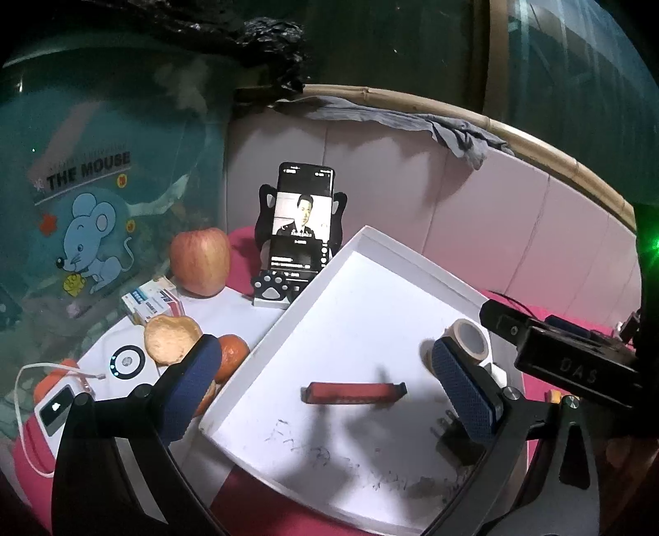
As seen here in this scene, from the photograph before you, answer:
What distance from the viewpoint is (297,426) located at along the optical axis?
0.504 feet

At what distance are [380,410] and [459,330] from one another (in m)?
0.109

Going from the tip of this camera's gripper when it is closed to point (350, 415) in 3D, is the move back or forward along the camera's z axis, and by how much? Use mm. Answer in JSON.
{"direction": "forward", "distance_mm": 42}

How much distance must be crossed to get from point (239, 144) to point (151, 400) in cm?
46.5

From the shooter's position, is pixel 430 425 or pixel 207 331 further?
pixel 207 331

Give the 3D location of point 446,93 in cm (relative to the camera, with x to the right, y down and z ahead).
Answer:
(26.3, -38.6, 41.0)

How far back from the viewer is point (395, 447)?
15.8 centimetres

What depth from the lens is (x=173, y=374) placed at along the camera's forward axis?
7.4 cm

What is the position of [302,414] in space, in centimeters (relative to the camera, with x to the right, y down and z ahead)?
(-1.7, 10.4, 16.2)

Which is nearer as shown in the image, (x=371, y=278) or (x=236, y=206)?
(x=371, y=278)

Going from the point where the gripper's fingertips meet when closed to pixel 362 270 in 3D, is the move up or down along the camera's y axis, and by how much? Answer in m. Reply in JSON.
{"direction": "up", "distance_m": 0.035}

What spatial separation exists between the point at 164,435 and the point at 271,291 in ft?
0.799

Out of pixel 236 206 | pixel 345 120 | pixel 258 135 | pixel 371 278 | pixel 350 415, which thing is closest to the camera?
pixel 350 415

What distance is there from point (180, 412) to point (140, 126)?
11.47 inches

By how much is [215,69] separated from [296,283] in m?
0.340

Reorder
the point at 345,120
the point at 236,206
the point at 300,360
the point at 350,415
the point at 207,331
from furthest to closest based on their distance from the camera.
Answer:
the point at 236,206
the point at 345,120
the point at 207,331
the point at 300,360
the point at 350,415

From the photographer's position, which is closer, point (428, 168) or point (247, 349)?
point (247, 349)

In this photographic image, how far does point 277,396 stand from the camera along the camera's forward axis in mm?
167

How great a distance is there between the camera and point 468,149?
30.5cm

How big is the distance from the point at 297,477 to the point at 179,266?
0.826 ft

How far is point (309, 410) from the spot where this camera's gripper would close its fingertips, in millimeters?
78

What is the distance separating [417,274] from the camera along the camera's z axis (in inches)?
13.23

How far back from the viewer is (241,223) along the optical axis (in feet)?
1.641

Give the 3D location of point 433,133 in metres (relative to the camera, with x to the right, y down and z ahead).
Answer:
(0.163, -0.208, 0.322)

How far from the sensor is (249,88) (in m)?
0.338

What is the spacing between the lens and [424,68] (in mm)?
398

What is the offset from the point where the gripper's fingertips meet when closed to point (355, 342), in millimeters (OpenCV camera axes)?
(28, 33, 101)
